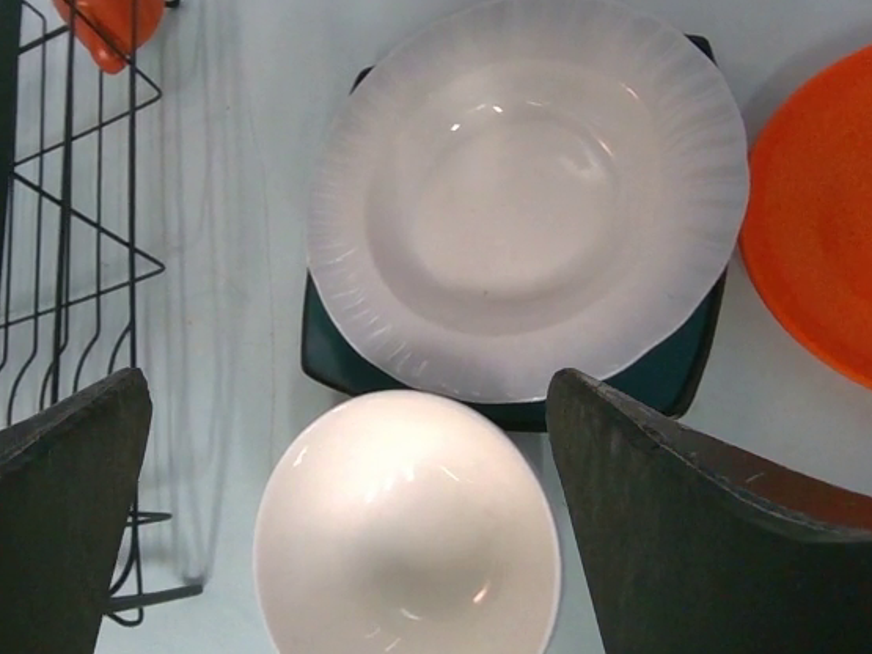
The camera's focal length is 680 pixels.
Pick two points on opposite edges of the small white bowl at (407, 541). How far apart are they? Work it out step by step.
Physical size ≈ 11.3 cm
Opposite edges: (255, 536), (556, 536)
Apparent size = 556 - 255 = 301 px
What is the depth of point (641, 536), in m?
0.10
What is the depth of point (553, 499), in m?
0.28
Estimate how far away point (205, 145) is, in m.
0.42
